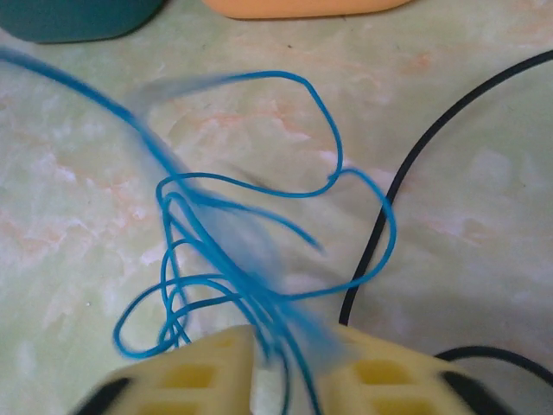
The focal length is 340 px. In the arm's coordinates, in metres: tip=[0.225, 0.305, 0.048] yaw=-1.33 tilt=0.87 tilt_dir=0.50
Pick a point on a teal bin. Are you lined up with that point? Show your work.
Teal bin: pixel (33, 21)
Where the gripper would land if lowered vertically: (310, 341)
Error right in the picture ≈ -0.158 m
Error up in the picture ≈ 0.186 m
Picture right, in the arm's axes = (cos(yaw), sin(yaw)) = (cos(-1.33), sin(-1.33)) = (0.238, -0.971)
Picture up, in the arm's axes = (-sin(yaw), cos(yaw)) = (0.971, 0.238)
Move = error right × picture right + error up × picture up = -0.158 × (0.238, -0.971) + 0.186 × (0.971, 0.238) = (0.143, 0.198) m
Target = tip + move = (0.225, 0.305) + (0.143, 0.198) = (0.368, 0.503) m
Length of the move = √(0.143² + 0.198²) = 0.244 m
Lined up (within 0.02 m)? 0.244 ≥ 0.02, so no
